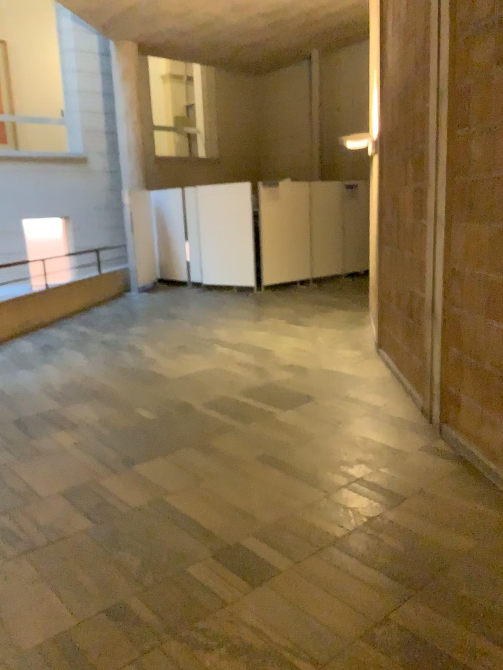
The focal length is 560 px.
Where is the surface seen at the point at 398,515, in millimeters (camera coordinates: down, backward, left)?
(889, -2654, -698)

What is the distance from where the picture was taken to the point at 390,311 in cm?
476

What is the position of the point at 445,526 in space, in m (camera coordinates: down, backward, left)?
(0.90, -2.55, -0.89)

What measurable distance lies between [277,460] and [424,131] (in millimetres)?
2260

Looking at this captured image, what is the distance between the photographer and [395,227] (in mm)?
4402

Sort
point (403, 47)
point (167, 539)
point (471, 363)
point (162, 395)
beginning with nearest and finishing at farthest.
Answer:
point (167, 539) < point (471, 363) < point (403, 47) < point (162, 395)

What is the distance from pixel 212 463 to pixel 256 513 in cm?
62

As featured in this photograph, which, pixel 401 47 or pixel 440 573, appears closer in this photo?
pixel 440 573

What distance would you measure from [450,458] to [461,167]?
5.40 feet

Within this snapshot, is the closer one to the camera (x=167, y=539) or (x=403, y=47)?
(x=167, y=539)

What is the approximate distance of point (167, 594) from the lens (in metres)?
2.19

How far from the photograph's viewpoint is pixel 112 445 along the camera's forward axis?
3596 mm

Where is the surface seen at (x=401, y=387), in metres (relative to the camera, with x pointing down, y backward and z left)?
(0.47, -4.40, -1.18)

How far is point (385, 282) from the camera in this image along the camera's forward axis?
486cm

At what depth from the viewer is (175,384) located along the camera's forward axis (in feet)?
15.5

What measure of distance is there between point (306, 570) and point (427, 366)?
6.07 feet

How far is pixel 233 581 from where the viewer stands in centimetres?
225

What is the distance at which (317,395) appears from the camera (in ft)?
14.2

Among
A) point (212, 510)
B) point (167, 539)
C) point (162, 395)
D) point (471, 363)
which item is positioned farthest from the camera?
point (162, 395)

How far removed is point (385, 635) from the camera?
1.94 m

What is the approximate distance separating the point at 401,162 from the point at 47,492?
128 inches

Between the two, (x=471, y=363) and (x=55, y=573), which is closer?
(x=55, y=573)

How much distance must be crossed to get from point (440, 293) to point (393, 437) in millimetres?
946
